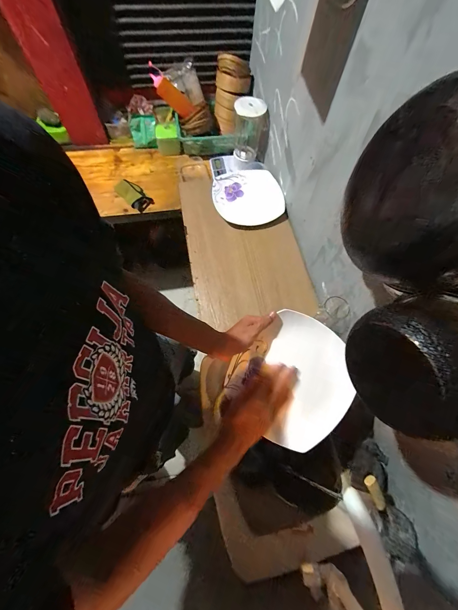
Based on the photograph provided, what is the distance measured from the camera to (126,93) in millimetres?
1133

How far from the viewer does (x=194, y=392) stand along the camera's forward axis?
4.790ft

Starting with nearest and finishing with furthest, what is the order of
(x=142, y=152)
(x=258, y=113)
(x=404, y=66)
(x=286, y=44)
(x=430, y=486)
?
(x=404, y=66)
(x=430, y=486)
(x=286, y=44)
(x=258, y=113)
(x=142, y=152)

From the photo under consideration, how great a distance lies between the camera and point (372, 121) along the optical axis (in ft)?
1.724

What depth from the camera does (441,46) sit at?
36.9cm

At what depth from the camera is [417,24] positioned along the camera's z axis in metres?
0.385

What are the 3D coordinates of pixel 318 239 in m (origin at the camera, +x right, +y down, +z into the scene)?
(0.270, -0.197, 0.778)

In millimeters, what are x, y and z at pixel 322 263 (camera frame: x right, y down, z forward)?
(285, -127, 791)

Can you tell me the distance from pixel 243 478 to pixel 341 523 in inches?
10.14

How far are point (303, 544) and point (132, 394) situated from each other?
621mm

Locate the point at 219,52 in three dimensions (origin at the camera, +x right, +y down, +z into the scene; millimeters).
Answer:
(-37, -991, 1013)

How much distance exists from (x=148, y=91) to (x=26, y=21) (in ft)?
1.384

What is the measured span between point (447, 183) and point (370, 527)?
15.08 inches

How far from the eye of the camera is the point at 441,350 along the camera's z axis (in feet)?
0.843

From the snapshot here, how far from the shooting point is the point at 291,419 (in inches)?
21.49

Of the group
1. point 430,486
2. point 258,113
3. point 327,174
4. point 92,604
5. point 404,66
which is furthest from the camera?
point 258,113

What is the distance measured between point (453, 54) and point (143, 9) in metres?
1.125

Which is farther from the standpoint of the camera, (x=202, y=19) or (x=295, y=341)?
(x=202, y=19)

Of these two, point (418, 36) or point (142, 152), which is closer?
point (418, 36)

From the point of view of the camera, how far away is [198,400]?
1.434 metres

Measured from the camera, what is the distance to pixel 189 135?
1122mm

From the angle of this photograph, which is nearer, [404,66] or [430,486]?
[404,66]

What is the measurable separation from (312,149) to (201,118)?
2.062 feet
